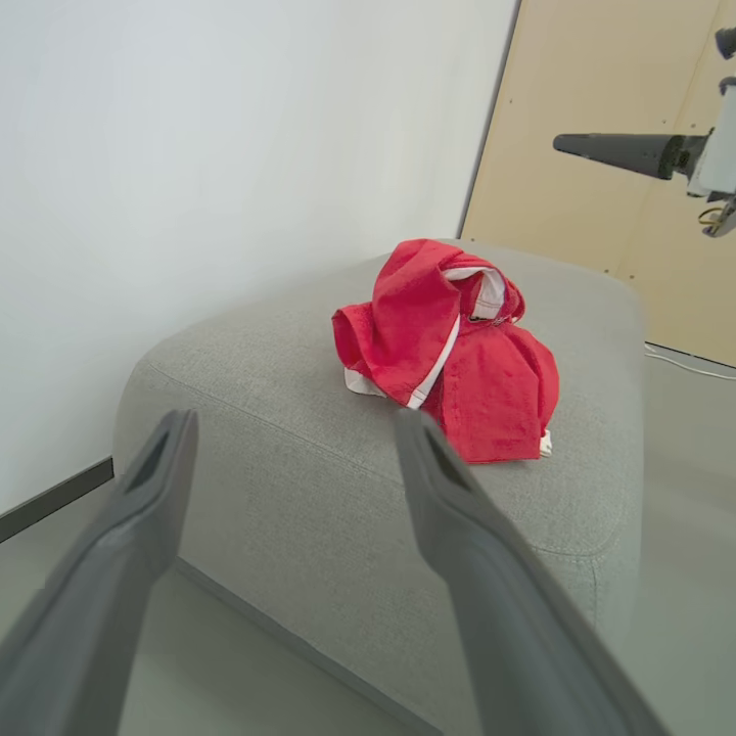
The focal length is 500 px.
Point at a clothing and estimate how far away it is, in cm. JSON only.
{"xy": [431, 343], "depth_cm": 44.4}
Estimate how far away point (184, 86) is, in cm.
71.0
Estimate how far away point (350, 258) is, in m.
1.32
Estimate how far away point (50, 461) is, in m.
0.78
